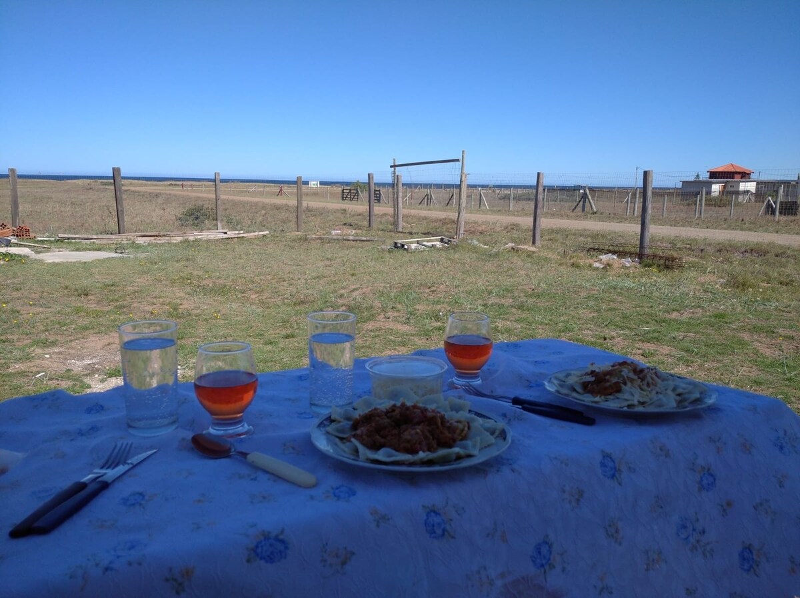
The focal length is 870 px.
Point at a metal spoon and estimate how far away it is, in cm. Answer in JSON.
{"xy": [255, 458], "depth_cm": 103.8}
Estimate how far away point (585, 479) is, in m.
1.107
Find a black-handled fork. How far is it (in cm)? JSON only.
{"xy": [73, 489], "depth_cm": 96.7}
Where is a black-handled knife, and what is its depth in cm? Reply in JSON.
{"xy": [83, 497], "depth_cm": 95.6}
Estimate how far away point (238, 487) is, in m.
1.001
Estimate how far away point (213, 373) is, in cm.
111.0
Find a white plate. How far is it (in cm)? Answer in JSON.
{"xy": [415, 468], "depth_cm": 99.6}
